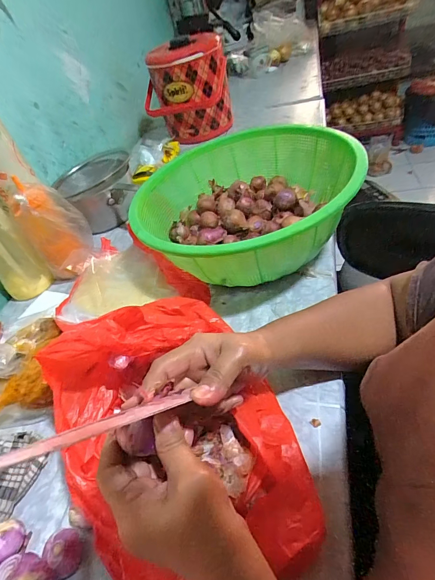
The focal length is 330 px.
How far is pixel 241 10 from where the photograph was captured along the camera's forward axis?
1.67 meters

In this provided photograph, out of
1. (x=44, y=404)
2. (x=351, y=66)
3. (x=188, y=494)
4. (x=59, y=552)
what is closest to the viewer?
(x=188, y=494)

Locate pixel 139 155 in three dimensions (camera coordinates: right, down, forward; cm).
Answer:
(-21.0, -36.0, 87.9)

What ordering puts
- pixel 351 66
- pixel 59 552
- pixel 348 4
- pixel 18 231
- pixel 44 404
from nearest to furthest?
pixel 59 552 < pixel 44 404 < pixel 18 231 < pixel 348 4 < pixel 351 66

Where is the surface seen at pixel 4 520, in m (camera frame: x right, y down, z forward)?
(-0.225, 0.243, 0.346)

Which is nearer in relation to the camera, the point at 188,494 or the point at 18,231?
the point at 188,494

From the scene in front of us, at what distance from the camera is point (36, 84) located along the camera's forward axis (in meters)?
0.74

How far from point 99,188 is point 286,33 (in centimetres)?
118.5

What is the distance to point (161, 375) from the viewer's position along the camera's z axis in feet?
0.88

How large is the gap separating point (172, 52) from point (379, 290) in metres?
0.84

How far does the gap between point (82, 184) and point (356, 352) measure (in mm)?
737

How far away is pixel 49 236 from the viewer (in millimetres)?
585

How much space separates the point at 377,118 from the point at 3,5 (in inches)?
81.32

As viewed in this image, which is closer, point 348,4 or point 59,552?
point 59,552

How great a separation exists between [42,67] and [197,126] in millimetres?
402

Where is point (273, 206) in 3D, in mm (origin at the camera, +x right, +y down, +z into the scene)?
(102, -152, 600)

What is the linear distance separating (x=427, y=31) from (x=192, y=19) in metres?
1.43

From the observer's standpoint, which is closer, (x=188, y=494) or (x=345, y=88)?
(x=188, y=494)

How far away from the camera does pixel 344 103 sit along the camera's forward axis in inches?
79.23

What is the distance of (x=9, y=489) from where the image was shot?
36.0cm

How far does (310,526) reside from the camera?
256 mm

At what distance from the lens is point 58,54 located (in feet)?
2.69

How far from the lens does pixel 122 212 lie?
0.75 meters
